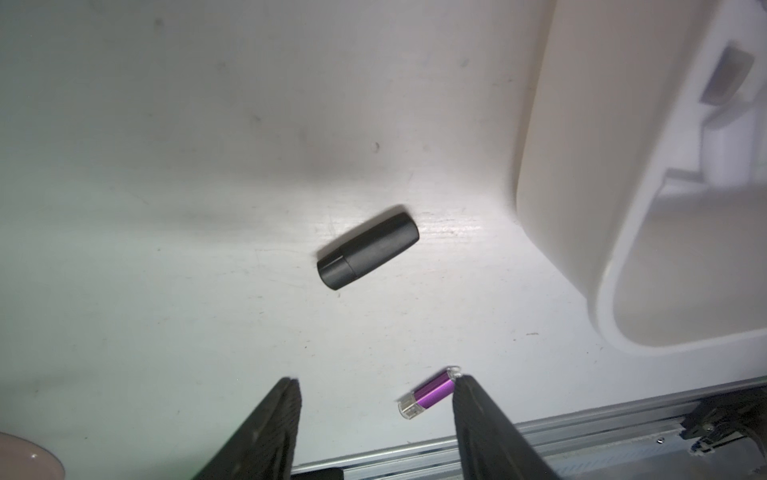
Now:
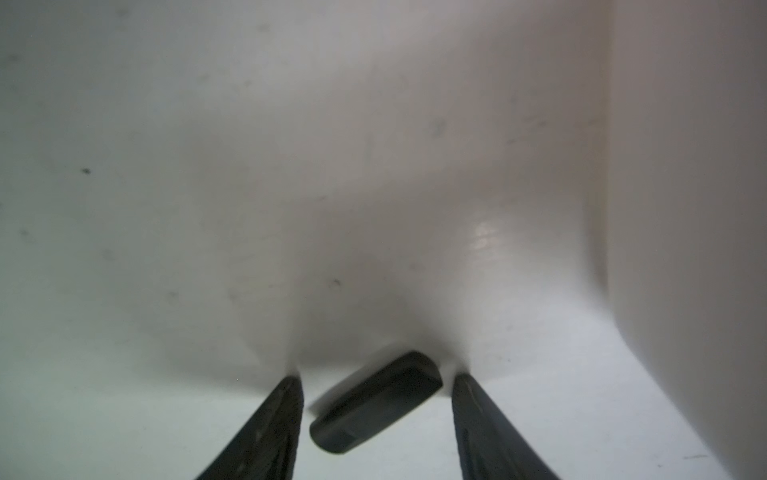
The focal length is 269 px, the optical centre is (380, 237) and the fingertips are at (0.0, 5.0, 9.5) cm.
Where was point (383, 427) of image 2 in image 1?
[376, 265]
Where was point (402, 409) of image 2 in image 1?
[390, 253]
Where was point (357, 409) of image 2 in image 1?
[361, 247]
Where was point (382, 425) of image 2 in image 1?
[375, 264]
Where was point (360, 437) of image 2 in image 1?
[355, 273]
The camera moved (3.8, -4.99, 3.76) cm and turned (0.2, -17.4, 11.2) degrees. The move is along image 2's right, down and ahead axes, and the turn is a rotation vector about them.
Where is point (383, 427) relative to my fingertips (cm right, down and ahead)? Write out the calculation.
Same point in image 1: (376, 265)
Lens distortion: small
Without the rotation = (376, 265) rotated by (-0.2, 17.4, -11.2) degrees = (465, 259)
Disparity in y = 259 - 427 = -168 px
Pixels from centre = 259 - 237 = 22 px
Depth = (focal length * move down - pixels from centre * move ahead) / disparity = (269 * (-4.99) - 22 * 3.76) / (-168) = (-1342.31 - 82.72) / (-168) = -1425.03 / (-168) = 8.5 cm
Right of the camera ≈ 0.1 cm
Down from the camera ≈ 5.6 cm
Offset = (right, down, depth) - fingertips = (0.1, 5.6, 8.5) - (0.0, 5.0, 9.5) = (0.1, 0.6, -1.0) cm
Would the fingertips close on that exact spot? yes
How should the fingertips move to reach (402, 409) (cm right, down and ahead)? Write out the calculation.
Same point in image 1: (390, 253)
Lens distortion: small
Without the rotation = (390, 253) rotated by (-0.2, 17.4, -11.2) degrees = (478, 244)
Disparity in y = 244 - 409 = -165 px
Pixels from centre = 244 - 237 = 7 px
Depth = (focal length * move down - pixels from centre * move ahead) / disparity = (269 * (-4.99) - 7 * 3.76) / (-165) = (-1342.31 - 26.32) / (-165) = -1368.63 / (-165) = 8.3 cm
Right of the camera ≈ 0.7 cm
Down from the camera ≈ 5.0 cm
Offset = (right, down, depth) - fingertips = (0.7, 5.0, 8.3) - (0.0, 5.0, 9.5) = (0.7, 0.0, -1.2) cm
Would the fingertips close on that exact spot? yes
